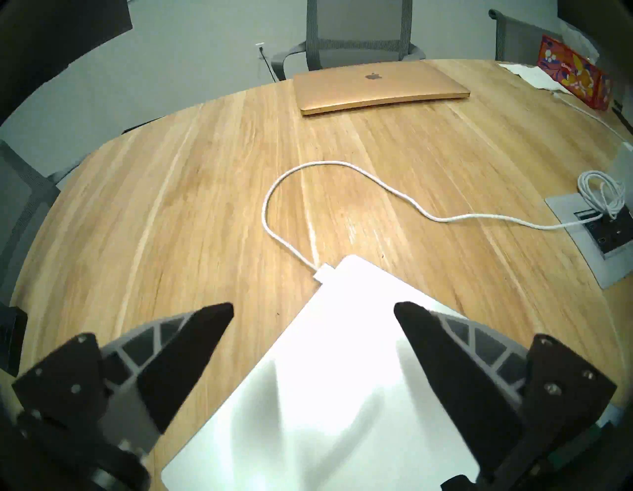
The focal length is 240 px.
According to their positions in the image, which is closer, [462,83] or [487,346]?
[487,346]

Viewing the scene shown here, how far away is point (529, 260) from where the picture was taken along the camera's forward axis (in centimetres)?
19.5

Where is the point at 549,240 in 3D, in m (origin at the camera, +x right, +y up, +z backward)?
(0.235, 0.003, -0.203)

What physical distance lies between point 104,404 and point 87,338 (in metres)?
0.021

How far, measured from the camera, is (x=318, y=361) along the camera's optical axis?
0.157 metres

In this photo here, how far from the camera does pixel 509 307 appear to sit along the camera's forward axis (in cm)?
17.5

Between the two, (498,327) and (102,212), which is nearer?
(498,327)

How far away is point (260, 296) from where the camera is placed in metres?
0.209

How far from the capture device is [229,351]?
184mm

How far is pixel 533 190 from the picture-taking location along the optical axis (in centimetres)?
24.2

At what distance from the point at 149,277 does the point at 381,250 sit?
0.782 ft

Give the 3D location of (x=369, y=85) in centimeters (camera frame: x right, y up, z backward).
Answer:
(9.9, 28.3, -40.6)

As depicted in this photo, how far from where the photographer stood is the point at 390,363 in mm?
151

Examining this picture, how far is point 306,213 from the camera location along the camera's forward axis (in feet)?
0.852

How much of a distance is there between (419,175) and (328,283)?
0.180m

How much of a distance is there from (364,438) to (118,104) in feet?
9.335

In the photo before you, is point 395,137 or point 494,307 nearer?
point 494,307

